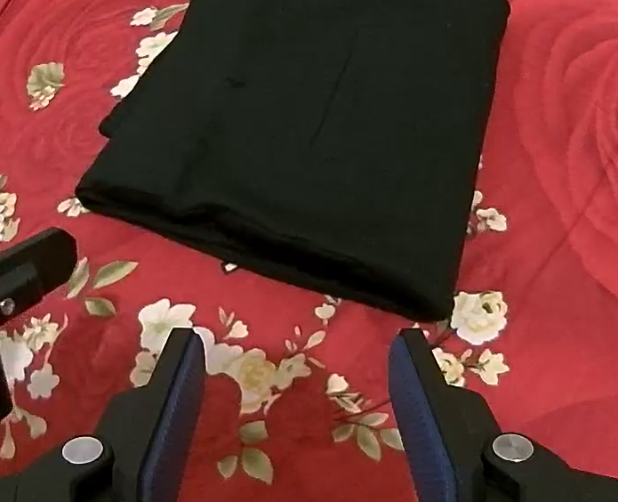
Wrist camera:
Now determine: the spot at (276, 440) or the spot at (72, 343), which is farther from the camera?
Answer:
The spot at (72, 343)
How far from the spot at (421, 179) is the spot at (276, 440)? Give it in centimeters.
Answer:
13 cm
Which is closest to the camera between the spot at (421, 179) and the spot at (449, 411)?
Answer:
The spot at (449, 411)
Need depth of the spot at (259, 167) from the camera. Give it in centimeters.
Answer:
25 cm
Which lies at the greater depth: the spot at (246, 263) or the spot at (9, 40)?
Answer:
The spot at (9, 40)
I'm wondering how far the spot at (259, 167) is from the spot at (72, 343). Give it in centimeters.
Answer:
13 cm
